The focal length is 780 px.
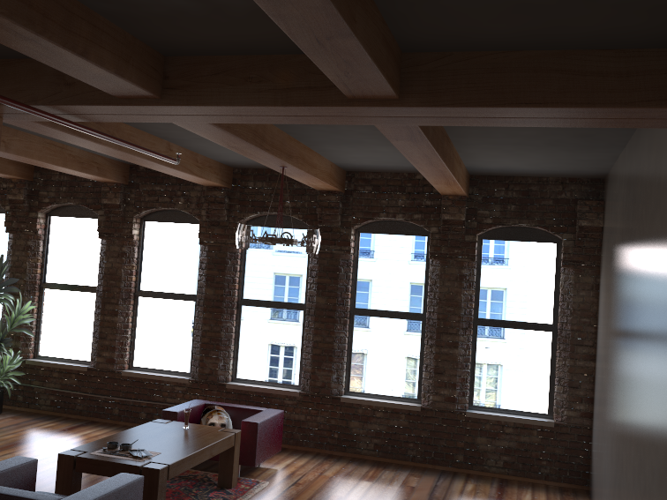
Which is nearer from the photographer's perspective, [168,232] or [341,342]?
[341,342]

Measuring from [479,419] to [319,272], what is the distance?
250cm

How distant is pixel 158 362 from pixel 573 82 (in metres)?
7.38

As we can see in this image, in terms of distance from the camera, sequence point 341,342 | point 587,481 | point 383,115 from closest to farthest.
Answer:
point 383,115 < point 587,481 < point 341,342

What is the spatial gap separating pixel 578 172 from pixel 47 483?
20.2 ft

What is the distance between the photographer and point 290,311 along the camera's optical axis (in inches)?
384

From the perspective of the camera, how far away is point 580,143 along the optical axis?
675 centimetres

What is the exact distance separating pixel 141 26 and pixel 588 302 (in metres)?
6.24

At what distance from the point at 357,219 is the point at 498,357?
2.29m

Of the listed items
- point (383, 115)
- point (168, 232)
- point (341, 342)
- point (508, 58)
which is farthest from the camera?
point (168, 232)

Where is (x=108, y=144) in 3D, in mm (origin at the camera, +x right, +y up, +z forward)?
(-2014, 949, 6900)

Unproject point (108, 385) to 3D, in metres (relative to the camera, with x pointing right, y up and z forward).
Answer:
(-2.94, -1.78, 10.13)

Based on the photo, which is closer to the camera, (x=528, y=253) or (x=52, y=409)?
(x=528, y=253)

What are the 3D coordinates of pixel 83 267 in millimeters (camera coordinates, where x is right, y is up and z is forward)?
(-3419, -242, 10535)

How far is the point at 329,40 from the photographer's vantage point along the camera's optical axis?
3.33m

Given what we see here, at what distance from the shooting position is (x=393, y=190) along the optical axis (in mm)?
9298

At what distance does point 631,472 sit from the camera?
211 inches

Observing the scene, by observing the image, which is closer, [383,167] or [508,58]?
[508,58]

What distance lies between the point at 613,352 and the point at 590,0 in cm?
417

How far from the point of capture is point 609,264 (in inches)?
303

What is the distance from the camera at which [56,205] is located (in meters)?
10.5

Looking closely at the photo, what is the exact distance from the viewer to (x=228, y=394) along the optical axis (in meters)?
9.72

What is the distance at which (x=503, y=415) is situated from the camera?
8.92m
